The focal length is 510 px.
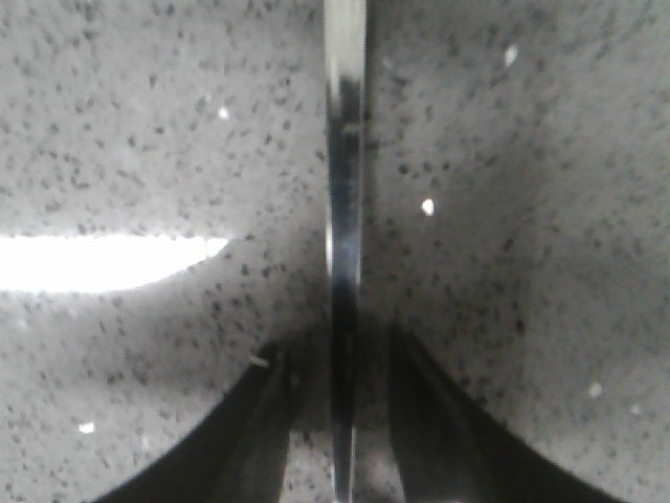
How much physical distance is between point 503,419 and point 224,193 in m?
0.089

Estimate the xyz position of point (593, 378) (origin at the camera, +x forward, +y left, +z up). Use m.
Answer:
(0.131, -0.066, -0.035)

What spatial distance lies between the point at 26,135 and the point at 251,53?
50mm

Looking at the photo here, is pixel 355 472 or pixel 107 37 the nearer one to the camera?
pixel 107 37

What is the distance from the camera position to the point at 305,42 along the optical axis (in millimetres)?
110

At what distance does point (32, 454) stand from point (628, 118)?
0.160 meters

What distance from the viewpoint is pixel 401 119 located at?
11.4 centimetres

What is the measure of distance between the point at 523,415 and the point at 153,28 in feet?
0.410

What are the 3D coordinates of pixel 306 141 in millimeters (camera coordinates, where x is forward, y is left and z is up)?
(114, 6, 21)

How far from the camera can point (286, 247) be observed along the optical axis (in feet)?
0.388

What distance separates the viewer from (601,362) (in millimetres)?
130

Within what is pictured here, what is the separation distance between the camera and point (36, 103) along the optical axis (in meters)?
0.108

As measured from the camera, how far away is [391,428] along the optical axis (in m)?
0.115

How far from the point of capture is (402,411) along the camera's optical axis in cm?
10.1

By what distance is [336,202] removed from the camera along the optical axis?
115 mm

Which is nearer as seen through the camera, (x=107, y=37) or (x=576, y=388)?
(x=107, y=37)

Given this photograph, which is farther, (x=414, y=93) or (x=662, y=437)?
(x=662, y=437)

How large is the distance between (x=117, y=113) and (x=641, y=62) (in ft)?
0.378

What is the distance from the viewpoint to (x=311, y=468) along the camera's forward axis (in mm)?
130

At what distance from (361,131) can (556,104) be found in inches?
1.75

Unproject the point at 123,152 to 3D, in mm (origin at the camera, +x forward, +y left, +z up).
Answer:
(111, 45, 19)
